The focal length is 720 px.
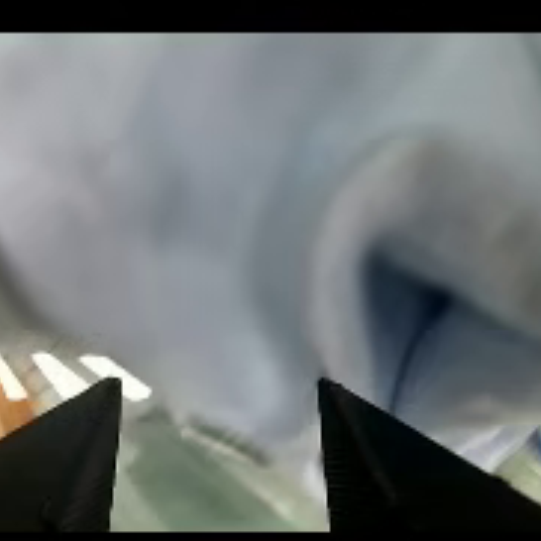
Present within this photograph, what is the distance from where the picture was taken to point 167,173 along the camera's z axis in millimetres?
177

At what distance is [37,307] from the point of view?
168mm

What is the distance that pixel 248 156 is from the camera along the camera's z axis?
0.631 feet

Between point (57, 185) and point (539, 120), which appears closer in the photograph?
point (57, 185)

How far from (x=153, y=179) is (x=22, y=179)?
1.34 inches

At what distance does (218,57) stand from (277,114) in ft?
0.091

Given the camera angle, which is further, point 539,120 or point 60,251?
point 539,120

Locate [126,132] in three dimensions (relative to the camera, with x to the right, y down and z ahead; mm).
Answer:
(-33, -32, 163)

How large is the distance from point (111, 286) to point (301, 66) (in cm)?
7.6

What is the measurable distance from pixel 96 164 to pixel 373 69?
0.090 metres

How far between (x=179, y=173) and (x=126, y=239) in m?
0.021

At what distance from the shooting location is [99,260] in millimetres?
175

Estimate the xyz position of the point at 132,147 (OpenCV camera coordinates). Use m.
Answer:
(-0.032, -0.029, 0.166)

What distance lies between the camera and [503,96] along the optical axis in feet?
0.851

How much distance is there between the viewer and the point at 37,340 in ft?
0.566

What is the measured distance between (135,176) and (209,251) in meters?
0.036

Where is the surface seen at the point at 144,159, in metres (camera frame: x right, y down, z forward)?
(-0.030, -0.027, 0.170)

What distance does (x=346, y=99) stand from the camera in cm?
20.8

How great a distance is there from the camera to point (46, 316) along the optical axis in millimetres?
171

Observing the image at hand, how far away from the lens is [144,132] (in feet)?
0.546
